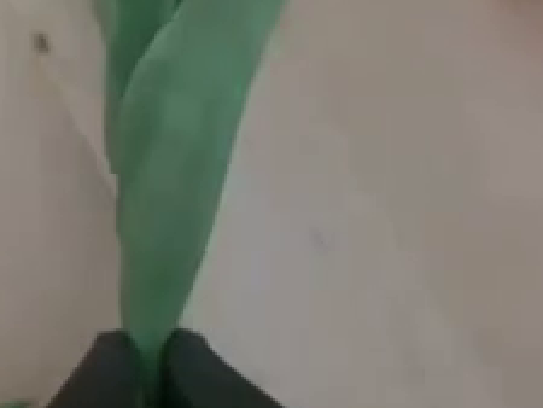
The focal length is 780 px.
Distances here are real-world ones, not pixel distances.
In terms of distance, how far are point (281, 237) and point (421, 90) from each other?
44 millimetres

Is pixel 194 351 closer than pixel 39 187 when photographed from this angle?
Yes

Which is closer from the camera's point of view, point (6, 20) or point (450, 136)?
point (6, 20)

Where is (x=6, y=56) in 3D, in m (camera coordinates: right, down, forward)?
(-0.053, -0.030, 0.150)

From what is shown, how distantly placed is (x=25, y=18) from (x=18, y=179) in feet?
0.112

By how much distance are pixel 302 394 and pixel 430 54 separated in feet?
0.251

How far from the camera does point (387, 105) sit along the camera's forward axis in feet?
0.561

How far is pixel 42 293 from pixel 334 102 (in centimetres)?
7.1

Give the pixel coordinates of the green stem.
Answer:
[148,324]

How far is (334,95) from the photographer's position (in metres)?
0.168

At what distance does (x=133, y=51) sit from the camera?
15.6 centimetres

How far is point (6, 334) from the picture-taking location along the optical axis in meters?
0.137

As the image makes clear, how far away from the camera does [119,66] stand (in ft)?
0.507

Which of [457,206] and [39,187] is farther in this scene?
[457,206]

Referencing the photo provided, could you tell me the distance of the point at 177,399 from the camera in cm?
8.4

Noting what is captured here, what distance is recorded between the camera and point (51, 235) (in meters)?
0.144

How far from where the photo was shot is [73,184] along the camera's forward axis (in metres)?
0.148

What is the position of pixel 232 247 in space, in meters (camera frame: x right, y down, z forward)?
(-0.008, 0.008, 0.154)
